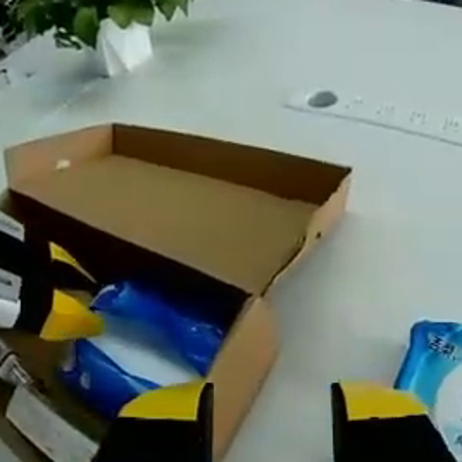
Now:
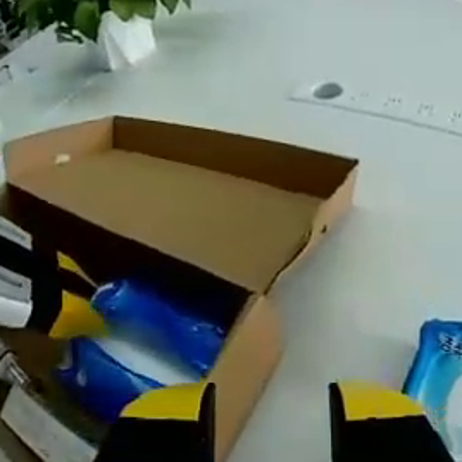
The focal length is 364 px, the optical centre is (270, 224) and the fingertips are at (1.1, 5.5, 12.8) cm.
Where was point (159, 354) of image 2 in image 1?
[161, 353]
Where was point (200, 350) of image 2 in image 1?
[201, 349]
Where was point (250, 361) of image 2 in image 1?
[247, 361]
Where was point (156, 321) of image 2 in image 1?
[157, 322]
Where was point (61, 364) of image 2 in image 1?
[64, 365]
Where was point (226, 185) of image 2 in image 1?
[222, 191]
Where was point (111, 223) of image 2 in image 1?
[111, 227]
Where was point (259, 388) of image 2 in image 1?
[255, 388]
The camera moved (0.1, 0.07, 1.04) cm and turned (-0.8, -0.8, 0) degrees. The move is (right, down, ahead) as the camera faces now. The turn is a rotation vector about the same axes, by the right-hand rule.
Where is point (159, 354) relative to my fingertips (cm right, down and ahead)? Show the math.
Same point in image 1: (161, 353)
Lens distortion: too large to triangulate
Depth by eye: about 20.2 cm
Right of the camera: about -6.6 cm
Down from the camera: about 7.8 cm
From the fingertips = (right, down, depth) - fingertips = (-6.6, 7.8, 20.2) - (1.1, 5.5, 12.8) = (-7.7, 2.3, 7.4) cm
Is that point where the fingertips would close? no
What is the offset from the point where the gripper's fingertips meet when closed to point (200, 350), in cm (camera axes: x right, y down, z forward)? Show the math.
Same point in image 1: (201, 349)
Lens distortion: small
With the camera's turn undone = (201, 349) rotated by (0.8, 0.8, 0) degrees = (207, 343)
Parallax in x = 207 - 200 = 7 px, too small to triangulate
Depth by eye: about 20.0 cm
Right of the camera: about -4.0 cm
Down from the camera: about 7.3 cm
From the fingertips = (right, down, depth) - fingertips = (-4.0, 7.3, 20.0) - (1.1, 5.5, 12.8) = (-5.1, 1.8, 7.2) cm
Is that point where the fingertips would close? no
